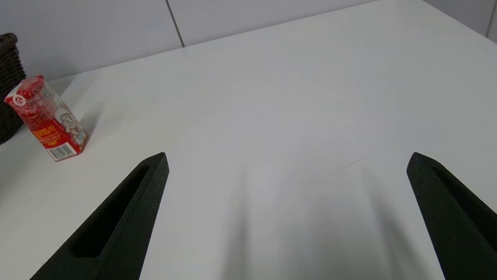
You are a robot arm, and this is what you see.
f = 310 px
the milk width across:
4.8cm.
